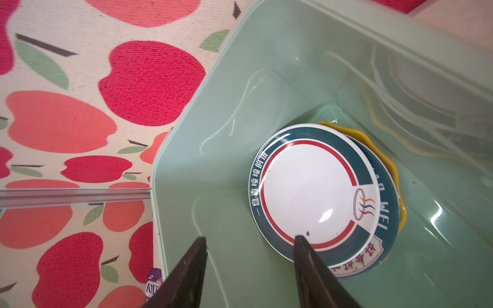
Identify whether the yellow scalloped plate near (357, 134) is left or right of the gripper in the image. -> Right.
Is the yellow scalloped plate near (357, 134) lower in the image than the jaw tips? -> No.
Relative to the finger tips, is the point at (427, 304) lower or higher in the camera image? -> Lower.
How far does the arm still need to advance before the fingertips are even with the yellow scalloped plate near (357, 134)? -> 144 millimetres.
